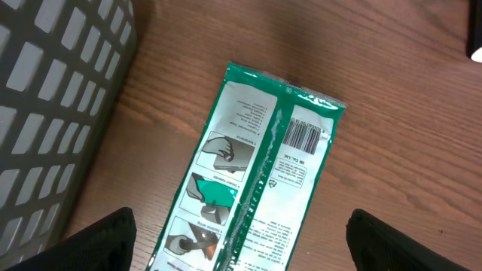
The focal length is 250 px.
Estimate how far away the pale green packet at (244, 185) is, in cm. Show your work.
True span: about 13.0 cm
Opposite edges: (190, 165), (307, 209)
Span in the image = sqrt((307 - 190)^2 + (209 - 165)^2) = 125 px
Depth = focal length * true span / span in the image = 250 * 13.0 / 125 = 26.0 cm
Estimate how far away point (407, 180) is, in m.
0.281
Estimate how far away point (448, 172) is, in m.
0.284
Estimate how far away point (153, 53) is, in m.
0.283
